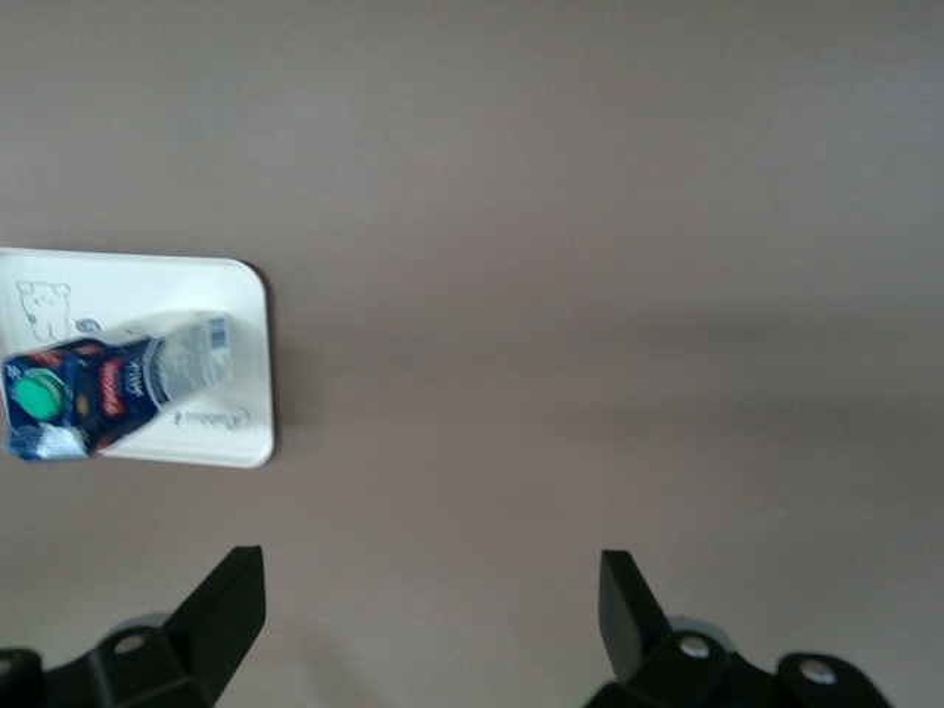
fingertips → the green cap ... 37.4 centimeters
